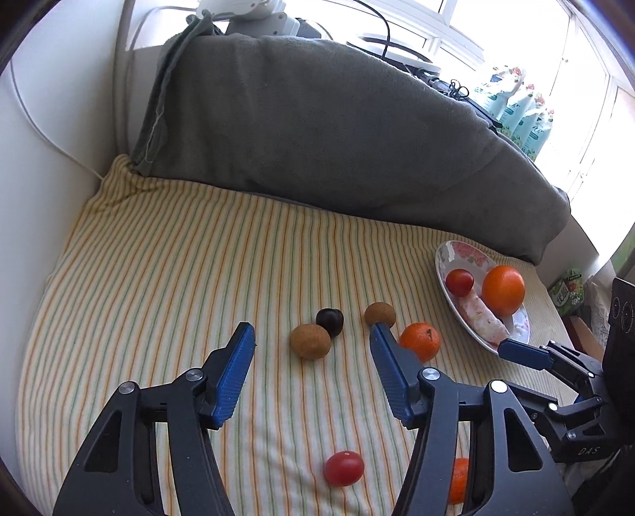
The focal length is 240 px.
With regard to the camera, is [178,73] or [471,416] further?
[178,73]

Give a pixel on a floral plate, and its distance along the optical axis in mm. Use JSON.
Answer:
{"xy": [446, 255], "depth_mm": 277}

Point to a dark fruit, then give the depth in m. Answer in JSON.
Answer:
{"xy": [329, 320], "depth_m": 0.184}

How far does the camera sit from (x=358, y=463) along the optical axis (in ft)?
0.358

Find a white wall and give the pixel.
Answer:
(35, 131)

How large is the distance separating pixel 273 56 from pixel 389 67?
0.365 feet

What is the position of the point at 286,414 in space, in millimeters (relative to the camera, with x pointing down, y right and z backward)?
(100, -18, -139)

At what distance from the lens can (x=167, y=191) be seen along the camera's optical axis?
238 millimetres

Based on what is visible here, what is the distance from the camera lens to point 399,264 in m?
0.273

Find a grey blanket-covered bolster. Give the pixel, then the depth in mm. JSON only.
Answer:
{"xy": [337, 131], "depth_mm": 224}

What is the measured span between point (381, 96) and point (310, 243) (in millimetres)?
170

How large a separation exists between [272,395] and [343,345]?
0.232 ft

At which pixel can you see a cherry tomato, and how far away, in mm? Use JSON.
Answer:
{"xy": [343, 468], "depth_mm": 105}

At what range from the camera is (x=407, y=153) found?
0.241 m

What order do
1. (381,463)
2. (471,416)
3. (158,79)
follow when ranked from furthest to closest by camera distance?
(158,79) > (381,463) > (471,416)

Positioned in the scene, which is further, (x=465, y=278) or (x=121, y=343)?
(x=465, y=278)

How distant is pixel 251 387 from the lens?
14.6 cm

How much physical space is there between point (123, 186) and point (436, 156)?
0.365m

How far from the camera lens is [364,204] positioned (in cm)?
30.0

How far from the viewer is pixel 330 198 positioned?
293 millimetres

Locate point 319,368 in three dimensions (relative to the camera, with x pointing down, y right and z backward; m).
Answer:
(0.078, 0.005, -0.169)

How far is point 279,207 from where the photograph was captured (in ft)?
0.877

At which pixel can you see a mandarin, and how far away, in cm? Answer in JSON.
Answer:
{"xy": [419, 341], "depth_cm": 17.7}
